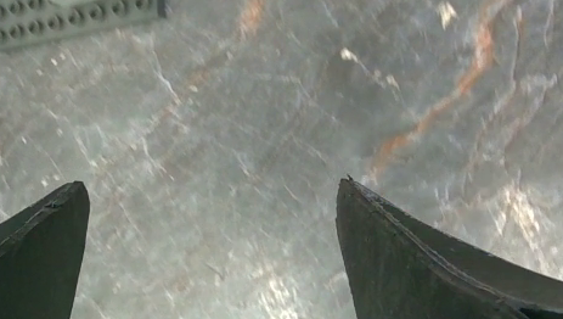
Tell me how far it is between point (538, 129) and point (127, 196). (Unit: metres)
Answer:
0.212 metres
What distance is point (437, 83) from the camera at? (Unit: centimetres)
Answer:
25.0 centimetres
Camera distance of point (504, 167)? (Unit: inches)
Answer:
9.5 inches
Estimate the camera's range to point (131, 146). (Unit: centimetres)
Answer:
30.0 centimetres
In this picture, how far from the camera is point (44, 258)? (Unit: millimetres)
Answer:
108 millimetres
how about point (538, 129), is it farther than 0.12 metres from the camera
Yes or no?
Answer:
yes
